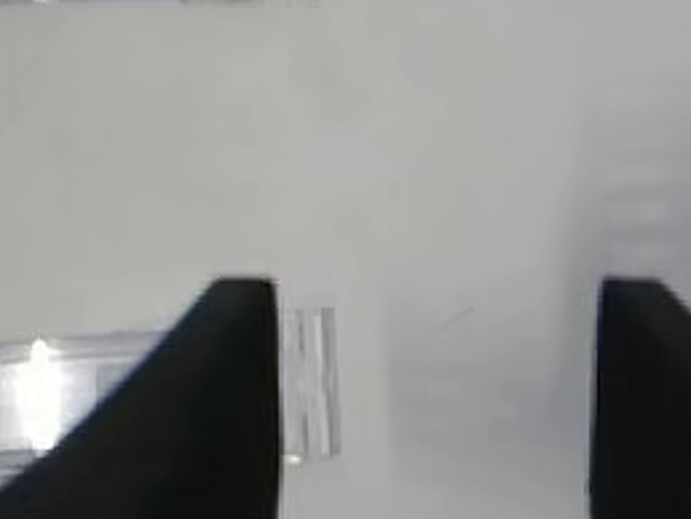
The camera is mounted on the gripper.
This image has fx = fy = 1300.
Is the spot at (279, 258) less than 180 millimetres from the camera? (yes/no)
No.
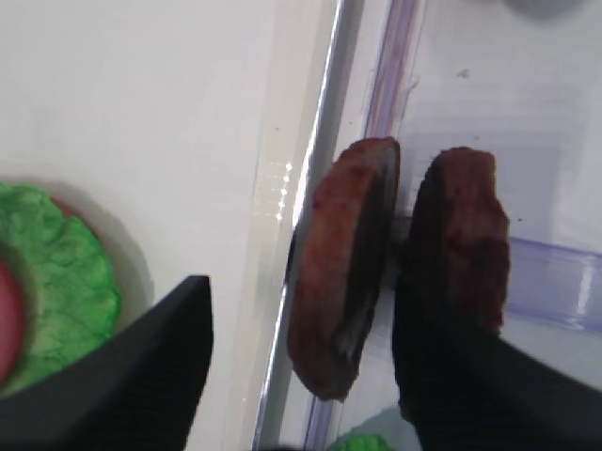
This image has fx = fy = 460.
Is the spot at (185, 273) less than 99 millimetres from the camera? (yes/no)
No.
